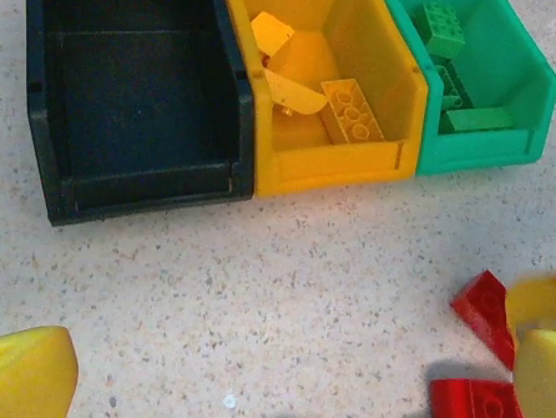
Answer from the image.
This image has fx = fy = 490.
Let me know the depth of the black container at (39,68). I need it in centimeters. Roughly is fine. Looks like 26 cm.
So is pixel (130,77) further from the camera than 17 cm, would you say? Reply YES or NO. YES
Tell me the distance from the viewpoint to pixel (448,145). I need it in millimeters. It's 348 mm away.
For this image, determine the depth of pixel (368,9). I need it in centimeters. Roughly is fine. Pixel (368,9) sits about 36 cm away.
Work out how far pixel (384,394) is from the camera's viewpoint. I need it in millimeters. It's roughly 307 mm from the lens.
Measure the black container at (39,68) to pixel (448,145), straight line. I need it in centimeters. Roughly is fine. Around 27 cm, point to point.
